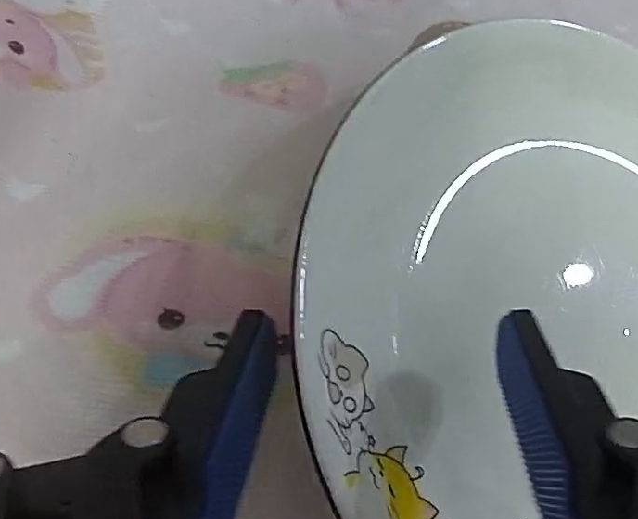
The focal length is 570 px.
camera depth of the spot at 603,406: 3.3 inches
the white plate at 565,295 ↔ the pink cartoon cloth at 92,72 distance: 6.0 inches
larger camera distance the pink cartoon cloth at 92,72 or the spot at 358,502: the pink cartoon cloth at 92,72
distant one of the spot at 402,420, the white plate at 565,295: the white plate at 565,295
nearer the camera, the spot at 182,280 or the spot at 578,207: the spot at 182,280
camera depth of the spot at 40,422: 4.5 inches
